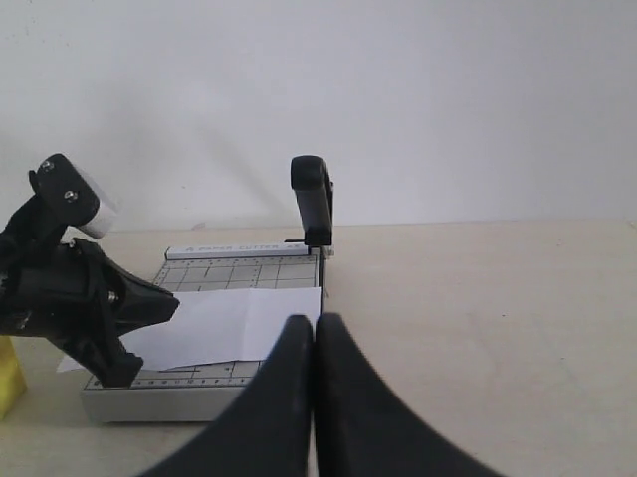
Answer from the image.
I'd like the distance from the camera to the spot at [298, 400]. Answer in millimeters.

Around 80 mm.

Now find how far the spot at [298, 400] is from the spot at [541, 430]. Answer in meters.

It's about 0.357 m.

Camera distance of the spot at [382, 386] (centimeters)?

It's 8.5 cm away.

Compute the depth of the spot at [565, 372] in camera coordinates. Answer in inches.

Roughly 16.4 in.

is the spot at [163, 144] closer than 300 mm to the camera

No

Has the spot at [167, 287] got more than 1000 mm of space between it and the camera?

No

